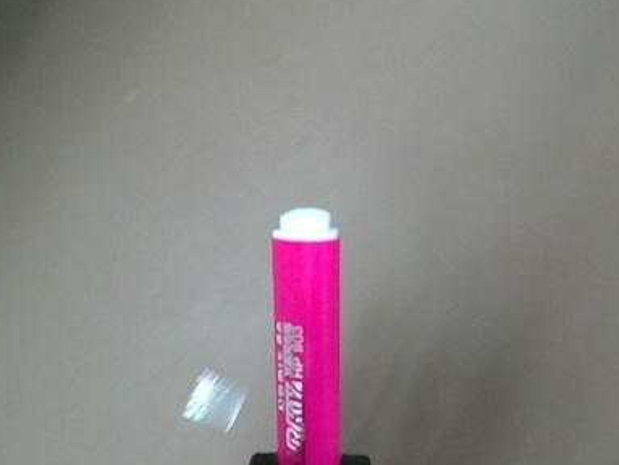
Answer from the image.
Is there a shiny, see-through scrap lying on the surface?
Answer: Yes, a small shiny, clear-looking scrap is lying on the surface.
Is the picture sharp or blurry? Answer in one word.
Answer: Blurry
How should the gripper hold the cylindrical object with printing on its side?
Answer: Grip it gently but firmly around its barrel so it doesn't slip or roll.
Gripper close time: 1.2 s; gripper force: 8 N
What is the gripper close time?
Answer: The gripper close time is 1.2 s.
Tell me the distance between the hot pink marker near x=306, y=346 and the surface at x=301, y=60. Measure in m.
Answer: ~0.293 meters
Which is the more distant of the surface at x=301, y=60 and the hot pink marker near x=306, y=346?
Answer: The surface at x=301, y=60, it's more distant.
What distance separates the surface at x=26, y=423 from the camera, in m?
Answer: Approximately 0.371 meters.
